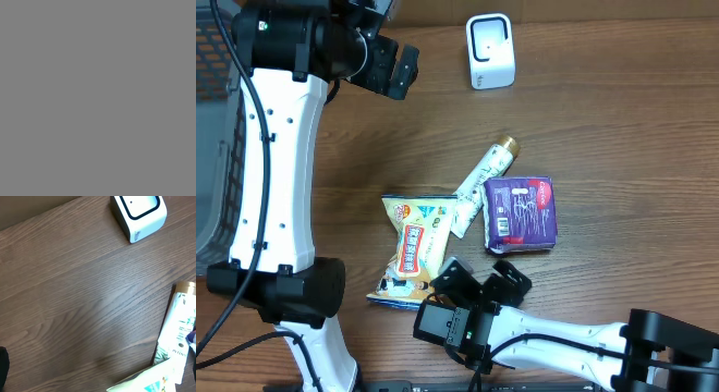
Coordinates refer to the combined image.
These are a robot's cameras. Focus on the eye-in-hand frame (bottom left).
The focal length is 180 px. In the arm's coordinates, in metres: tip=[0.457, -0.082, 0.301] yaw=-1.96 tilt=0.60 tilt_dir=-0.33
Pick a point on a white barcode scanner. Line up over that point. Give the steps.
White barcode scanner: at (139, 214)
Spot straight below the gripper: (102, 328)
Offset right in the picture ≈ 0.074 m
Offset up in the picture ≈ 0.231 m
Picture right, in the arm's axes = (cos(yaw), sin(yaw)) = (cos(-1.96), sin(-1.96)) = (-0.379, -0.925)
Picture up, in the arm's axes = (-sin(yaw), cos(yaw)) = (0.925, -0.379)
Move = offset right × picture right + offset up × picture up = 0.074 × (-0.379, -0.925) + 0.231 × (0.925, -0.379) = (0.186, -0.156) m
New position = tip + move = (0.457, -0.082) + (0.186, -0.156) = (0.643, -0.238) m
Length of the move = √(0.186² + (-0.156)²) = 0.243 m
Lined up before moving (within 0.02 m)? 0.243 ≥ 0.02, so no
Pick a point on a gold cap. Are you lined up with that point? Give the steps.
Gold cap: at (188, 288)
Spot straight below the gripper: (102, 328)
Offset right in the picture ≈ 0.175 m
Offset up in the picture ≈ 0.086 m
Picture right, in the arm's axes = (cos(yaw), sin(yaw)) = (cos(-1.96), sin(-1.96)) = (-0.379, -0.925)
Picture up, in the arm's axes = (-sin(yaw), cos(yaw)) = (0.925, -0.379)
Move = offset right × picture right + offset up × picture up = 0.175 × (-0.379, -0.925) + 0.086 × (0.925, -0.379) = (0.013, -0.194) m
New position = tip + move = (0.457, -0.082) + (0.013, -0.194) = (0.470, -0.276) m
Length of the move = √(0.013² + (-0.194)²) = 0.194 m
Lined up (within 0.02 m)? 0.194 ≥ 0.02, so no
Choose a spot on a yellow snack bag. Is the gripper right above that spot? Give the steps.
Yellow snack bag: at (154, 381)
Spot straight below the gripper: (102, 328)
Offset right in the picture ≈ 0.097 m
Offset up in the picture ≈ -0.092 m
Picture right, in the arm's axes = (cos(yaw), sin(yaw)) = (cos(-1.96), sin(-1.96)) = (-0.379, -0.925)
Picture up, in the arm's axes = (-sin(yaw), cos(yaw)) = (0.925, -0.379)
Move = offset right × picture right + offset up × picture up = 0.097 × (-0.379, -0.925) + (-0.092) × (0.925, -0.379) = (-0.122, -0.055) m
New position = tip + move = (0.457, -0.082) + (-0.122, -0.055) = (0.335, -0.137) m
Length of the move = √((-0.122)² + (-0.055)²) = 0.134 m
Lined up (within 0.02 m)? 0.134 ≥ 0.02, so no
